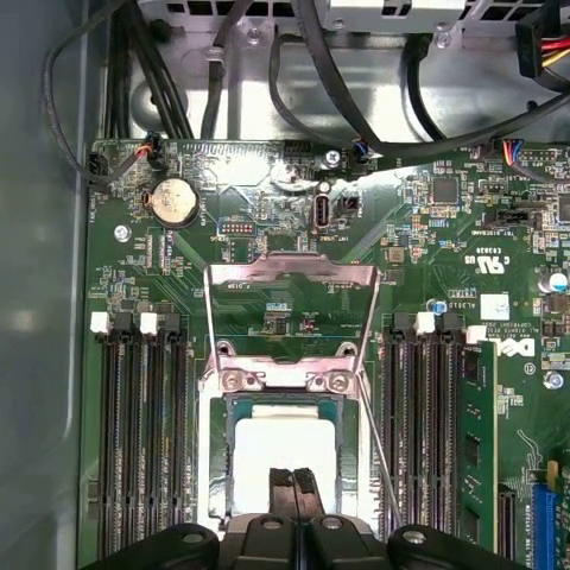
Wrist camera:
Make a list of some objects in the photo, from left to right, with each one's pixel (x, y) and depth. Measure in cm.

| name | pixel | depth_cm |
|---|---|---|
| black RAM slot | [109, 349] | 20.5 |
| black RAM slot | [133, 405] | 20.4 |
| black cable | [144, 39] | 22.3 |
| black RAM slot | [154, 346] | 20.5 |
| black RAM slot | [177, 375] | 20.7 |
| black cable | [206, 125] | 22.9 |
| metal CPU socket bracket | [225, 373] | 20.5 |
| black cable | [277, 100] | 22.1 |
| black cable | [416, 49] | 22.4 |
| black RAM slot | [424, 381] | 20.6 |
| black RAM slot | [445, 352] | 20.5 |
| blue connector slot | [545, 501] | 19.9 |

